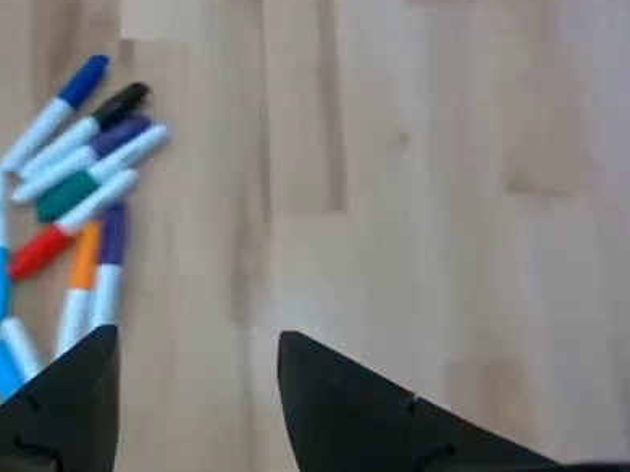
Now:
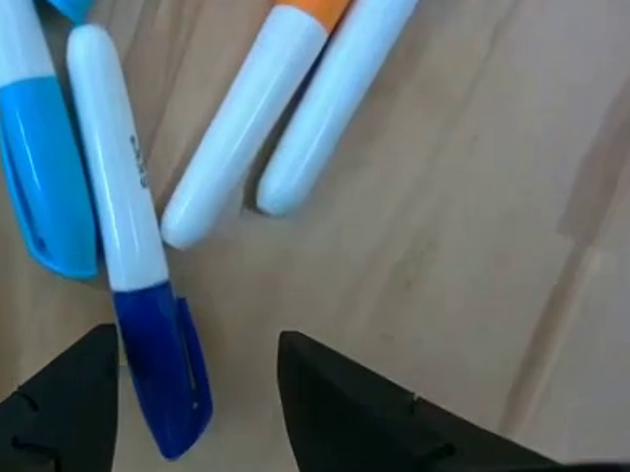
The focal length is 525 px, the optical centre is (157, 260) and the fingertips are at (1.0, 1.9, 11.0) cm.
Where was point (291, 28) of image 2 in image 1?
[77, 295]
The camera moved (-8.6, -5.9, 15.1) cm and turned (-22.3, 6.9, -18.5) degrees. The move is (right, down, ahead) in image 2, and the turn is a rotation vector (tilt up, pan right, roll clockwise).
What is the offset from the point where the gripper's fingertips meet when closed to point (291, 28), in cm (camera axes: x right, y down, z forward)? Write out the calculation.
Match in image 1: (77, 295)
Lens distortion: small
With the camera's turn undone = (77, 295) rotated by (22.3, -6.9, 18.5) degrees = (31, 44)
Shift in x = 31 - 291 = -260 px
Pixels from centre = 31 - 157 = -126 px
Depth = (focal length × move right - pixels from centre × move ahead) / shift = (525 × (-8.6) - (-126) × 15.1) / (-260) = (-4515 - (-1902.6)) / (-260) = -2612.4 / (-260) = 10.0 cm
Right of the camera = (x - centre x) × depth / focal length = (291 - 157) × 10.0 / 525 = 2.6 cm
Down from the camera = (y - centre y) × depth / focal length = (28 - 260) × 10.0 / 525 = -4.4 cm
Offset = (right, down, depth) - fingertips = (2.6, -4.4, 10.0) - (1.0, 1.9, 11.0) = (1.6, -6.3, -1.0) cm
Would closing now pinch that exact spot? no
